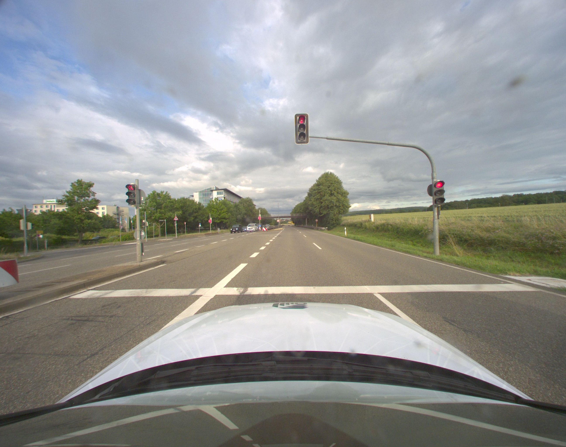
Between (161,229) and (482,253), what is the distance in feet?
211

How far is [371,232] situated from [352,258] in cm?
1838

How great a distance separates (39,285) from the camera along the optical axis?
209 inches

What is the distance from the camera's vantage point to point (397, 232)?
20371mm

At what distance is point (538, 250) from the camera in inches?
335

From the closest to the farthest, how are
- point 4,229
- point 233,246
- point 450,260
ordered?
point 450,260, point 233,246, point 4,229

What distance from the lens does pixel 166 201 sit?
48.0 metres

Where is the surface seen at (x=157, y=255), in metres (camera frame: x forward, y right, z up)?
(12.07, -7.35, -1.84)

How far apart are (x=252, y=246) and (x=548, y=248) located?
14487mm

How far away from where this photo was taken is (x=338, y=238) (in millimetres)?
20583

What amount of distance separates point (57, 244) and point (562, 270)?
67453mm

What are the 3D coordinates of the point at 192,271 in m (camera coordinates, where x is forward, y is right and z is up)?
(7.08, -3.15, -1.61)

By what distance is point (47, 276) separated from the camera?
7300 millimetres

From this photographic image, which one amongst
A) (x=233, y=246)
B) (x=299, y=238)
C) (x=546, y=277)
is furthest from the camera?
(x=299, y=238)

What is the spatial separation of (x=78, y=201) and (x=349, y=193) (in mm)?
56808

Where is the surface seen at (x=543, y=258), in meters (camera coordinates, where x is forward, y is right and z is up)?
(8.08, 9.78, -1.35)

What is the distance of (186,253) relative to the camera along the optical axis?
11.8 metres

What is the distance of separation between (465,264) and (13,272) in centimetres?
1221

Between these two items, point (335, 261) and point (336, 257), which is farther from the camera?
point (336, 257)

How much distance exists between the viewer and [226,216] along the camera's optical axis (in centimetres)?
7908

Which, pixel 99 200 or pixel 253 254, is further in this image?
pixel 99 200

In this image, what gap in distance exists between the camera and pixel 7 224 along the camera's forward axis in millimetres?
42175

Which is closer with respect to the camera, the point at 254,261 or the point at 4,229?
the point at 254,261
